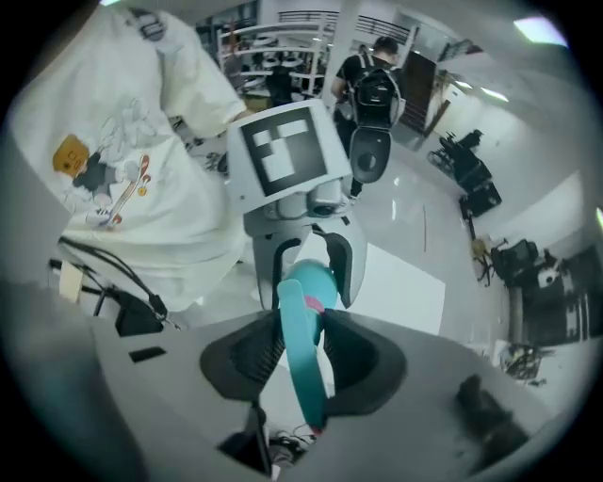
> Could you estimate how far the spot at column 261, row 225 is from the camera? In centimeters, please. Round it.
Roughly 12 centimeters
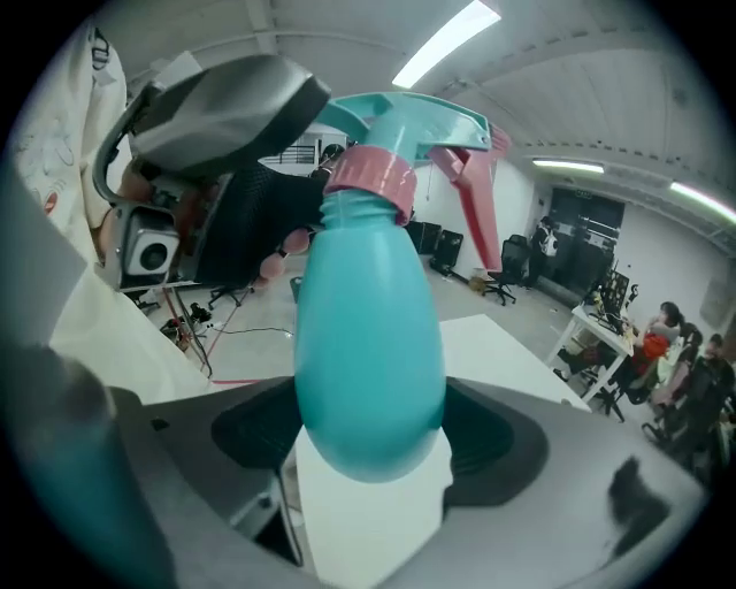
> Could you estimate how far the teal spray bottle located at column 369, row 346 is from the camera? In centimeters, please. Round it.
Roughly 6 centimeters
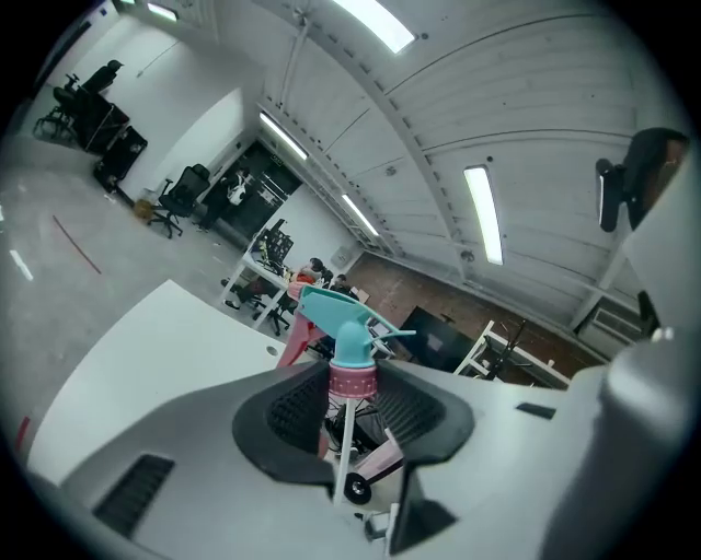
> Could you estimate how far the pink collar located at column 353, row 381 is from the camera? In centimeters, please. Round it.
Roughly 9 centimeters
